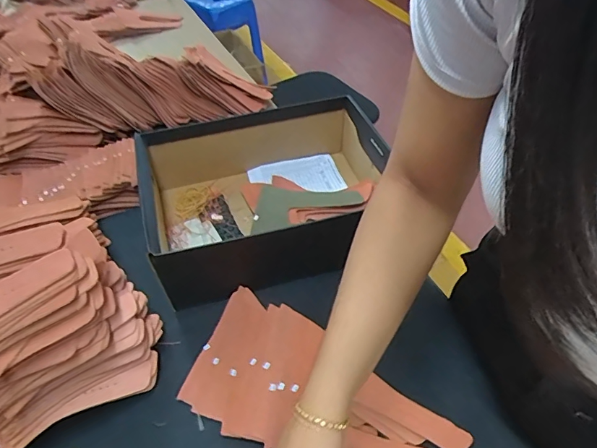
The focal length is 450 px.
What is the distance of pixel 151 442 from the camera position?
1.514ft

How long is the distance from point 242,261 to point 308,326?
0.11 metres

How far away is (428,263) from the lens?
1.264ft

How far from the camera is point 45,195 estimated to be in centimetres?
71.3

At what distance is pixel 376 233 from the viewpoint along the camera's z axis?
1.229 ft

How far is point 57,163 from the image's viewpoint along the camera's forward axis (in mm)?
786

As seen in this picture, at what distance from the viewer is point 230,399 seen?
0.48 m

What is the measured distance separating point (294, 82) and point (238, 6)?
806mm

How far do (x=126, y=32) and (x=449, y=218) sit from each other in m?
1.07

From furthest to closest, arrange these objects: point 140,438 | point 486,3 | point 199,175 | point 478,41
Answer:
point 199,175 → point 140,438 → point 478,41 → point 486,3

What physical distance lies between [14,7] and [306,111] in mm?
1087

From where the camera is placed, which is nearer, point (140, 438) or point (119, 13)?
point (140, 438)

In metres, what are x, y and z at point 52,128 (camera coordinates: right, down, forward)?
(-0.431, -0.168, 0.781)

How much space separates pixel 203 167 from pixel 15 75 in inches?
16.35

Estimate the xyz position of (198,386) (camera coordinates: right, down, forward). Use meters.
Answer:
(-0.111, 0.180, 0.493)

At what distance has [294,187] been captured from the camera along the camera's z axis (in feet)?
2.27

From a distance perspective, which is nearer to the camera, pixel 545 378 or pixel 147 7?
pixel 545 378

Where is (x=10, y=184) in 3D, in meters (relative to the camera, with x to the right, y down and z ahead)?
(-0.496, -0.068, 0.767)

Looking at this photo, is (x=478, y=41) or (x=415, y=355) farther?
(x=415, y=355)

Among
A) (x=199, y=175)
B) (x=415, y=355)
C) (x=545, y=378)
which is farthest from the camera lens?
(x=199, y=175)

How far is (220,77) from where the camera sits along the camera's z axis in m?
0.86

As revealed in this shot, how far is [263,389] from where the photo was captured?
1.587 ft

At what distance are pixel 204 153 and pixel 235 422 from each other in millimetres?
400
